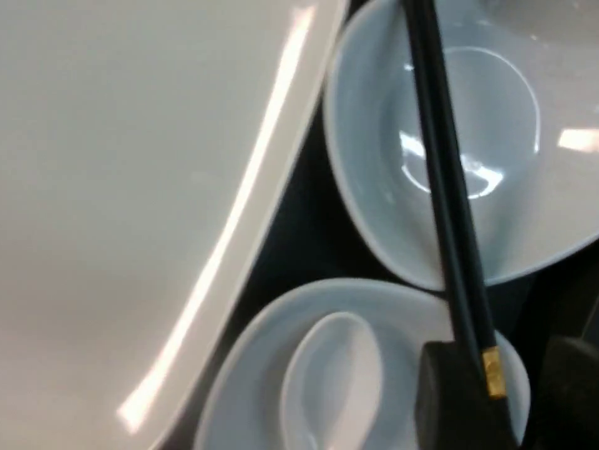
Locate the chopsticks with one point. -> (448, 188)
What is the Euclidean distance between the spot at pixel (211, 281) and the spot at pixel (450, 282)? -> 9.9 cm.
